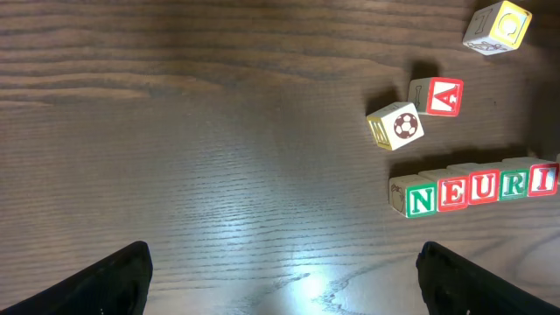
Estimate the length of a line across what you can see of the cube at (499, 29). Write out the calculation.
Actual size ~ 4.3 cm
Endpoints: (472, 17), (522, 39)
Size in pixels = sqrt((522 - 472)**2 + (39 - 17)**2) = 55 px
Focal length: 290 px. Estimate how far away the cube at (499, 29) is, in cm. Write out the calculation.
Distance = focal length * actual size / size in pixels = 290 * 4.3 / 55 = 22.7 cm
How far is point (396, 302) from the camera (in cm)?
29.6
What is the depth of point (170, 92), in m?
0.234
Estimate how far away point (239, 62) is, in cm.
23.6
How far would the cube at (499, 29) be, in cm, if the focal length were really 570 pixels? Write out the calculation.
Distance = focal length * actual size / size in pixels = 570 * 4.3 / 55 = 44.6 cm
